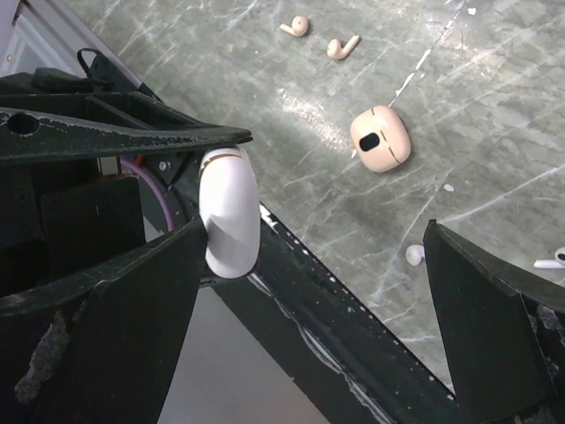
Q1. After going 8 cm forward, am I still short of the beige case at <381, 138>? (yes/no)
A1. yes

Q2. Gripper needs to go left or right to reach the beige case at <381, 138>?
A2. right

